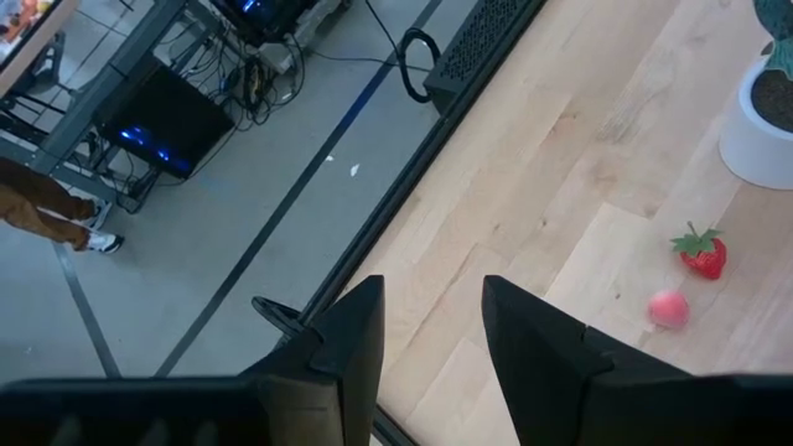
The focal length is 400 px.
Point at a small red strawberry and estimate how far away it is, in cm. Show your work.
Pixel: (700, 248)
Opposite edges: (689, 267), (715, 230)
Size in the image = sqrt((715 - 689)**2 + (267 - 230)**2) = 45 px
Real size ~ 3.9 cm
Distance from the camera = focal length * real size / size in the image = 400 * 3.9 / 45 = 34.7 cm
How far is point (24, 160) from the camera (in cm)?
195.5
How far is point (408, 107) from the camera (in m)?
1.734
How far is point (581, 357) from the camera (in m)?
0.063
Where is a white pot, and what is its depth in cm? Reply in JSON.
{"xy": [756, 146], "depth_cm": 33.0}
